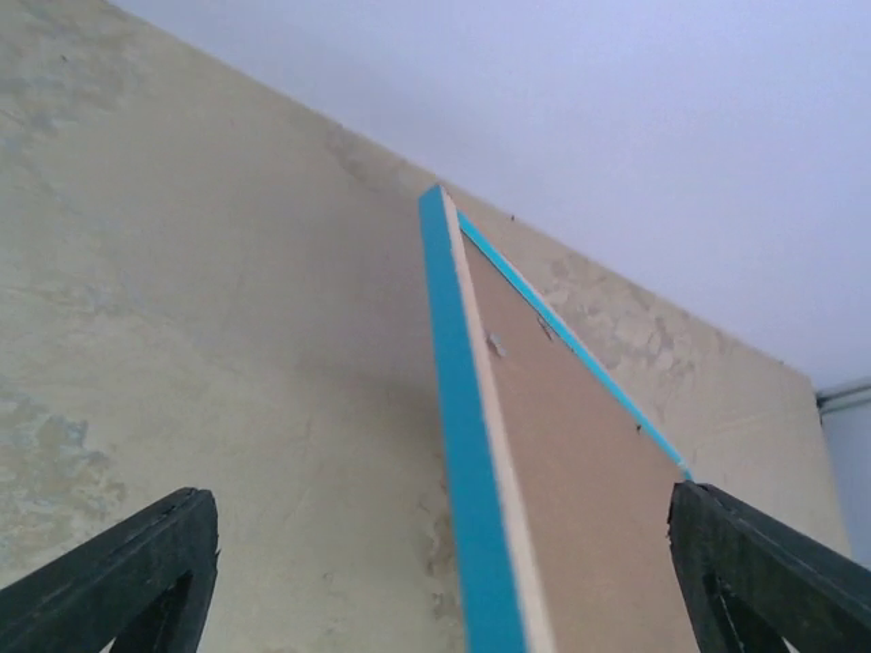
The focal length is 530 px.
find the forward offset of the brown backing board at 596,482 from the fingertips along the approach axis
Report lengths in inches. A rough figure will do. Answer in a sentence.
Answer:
Along the gripper's pointing direction, the brown backing board at 596,482 lies ahead of the fingertips by 6 in.
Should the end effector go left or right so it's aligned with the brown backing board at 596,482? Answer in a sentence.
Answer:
Relative to the gripper, the brown backing board at 596,482 is on the right.
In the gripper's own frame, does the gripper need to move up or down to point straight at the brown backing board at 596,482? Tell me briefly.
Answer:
It's down in the gripper's frame.
